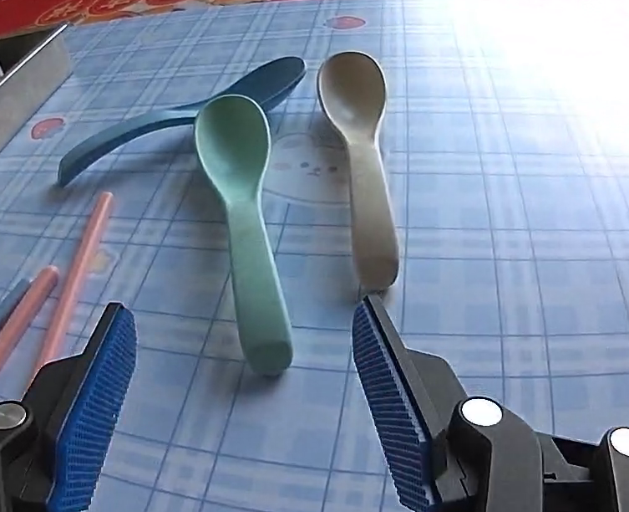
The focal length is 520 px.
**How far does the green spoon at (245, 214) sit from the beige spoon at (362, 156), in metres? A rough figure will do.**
approx 0.05 metres

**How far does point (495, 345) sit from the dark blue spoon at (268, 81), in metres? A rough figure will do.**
approx 0.18 metres

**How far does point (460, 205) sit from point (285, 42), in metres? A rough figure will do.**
approx 0.20 metres

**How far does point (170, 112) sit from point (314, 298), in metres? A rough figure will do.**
approx 0.13 metres

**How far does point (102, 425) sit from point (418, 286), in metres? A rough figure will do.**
approx 0.13 metres

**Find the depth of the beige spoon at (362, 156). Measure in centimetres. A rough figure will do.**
Maybe 21 centimetres.

